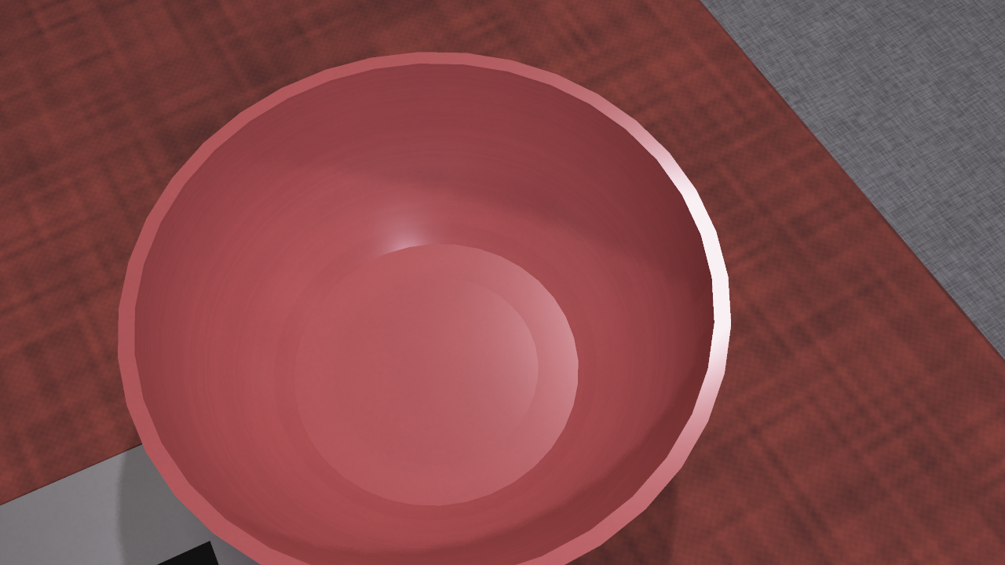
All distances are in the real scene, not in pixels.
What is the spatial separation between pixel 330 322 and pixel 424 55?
0.060 meters

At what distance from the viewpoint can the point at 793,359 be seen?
0.251 meters

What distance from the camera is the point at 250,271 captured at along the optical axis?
0.243 meters

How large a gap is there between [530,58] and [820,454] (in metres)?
0.120

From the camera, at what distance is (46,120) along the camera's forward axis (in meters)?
0.283

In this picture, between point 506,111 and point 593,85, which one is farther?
point 593,85

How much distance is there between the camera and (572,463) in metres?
0.229

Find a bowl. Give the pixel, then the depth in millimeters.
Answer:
(424, 318), 249 millimeters

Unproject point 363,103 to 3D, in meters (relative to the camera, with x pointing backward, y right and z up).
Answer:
(-0.244, -0.029, 0.038)

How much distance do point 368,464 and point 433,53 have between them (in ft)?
0.279

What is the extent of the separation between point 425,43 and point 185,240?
93 millimetres

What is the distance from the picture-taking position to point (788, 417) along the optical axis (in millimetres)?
245

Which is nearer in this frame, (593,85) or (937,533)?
(937,533)

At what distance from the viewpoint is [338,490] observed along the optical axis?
0.229 m

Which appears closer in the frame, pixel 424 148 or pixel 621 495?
pixel 621 495

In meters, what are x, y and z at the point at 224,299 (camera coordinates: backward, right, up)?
(-0.238, -0.057, -0.003)

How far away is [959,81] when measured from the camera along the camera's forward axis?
109.3 cm

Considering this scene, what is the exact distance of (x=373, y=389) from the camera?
242mm
